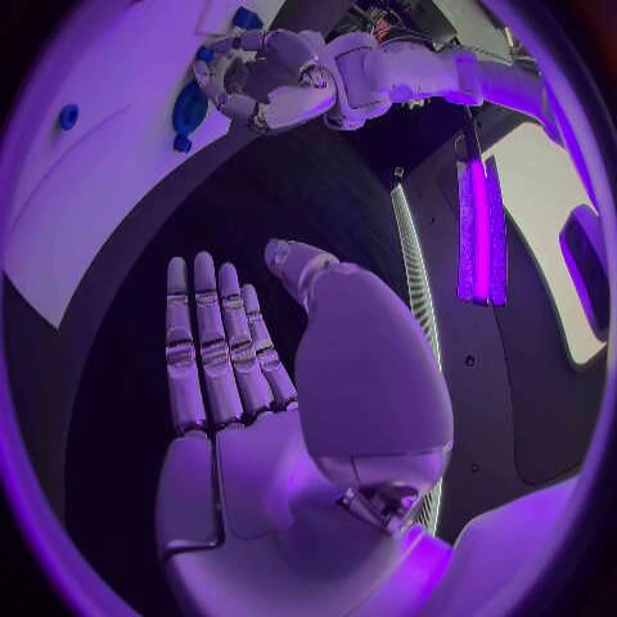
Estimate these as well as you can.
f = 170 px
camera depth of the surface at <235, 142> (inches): 14
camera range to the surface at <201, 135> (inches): 8
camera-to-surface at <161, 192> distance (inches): 8
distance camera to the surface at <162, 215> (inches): 9
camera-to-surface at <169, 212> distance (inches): 10
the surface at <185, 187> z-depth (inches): 10
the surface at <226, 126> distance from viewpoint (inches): 10
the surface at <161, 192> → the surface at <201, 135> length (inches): 4
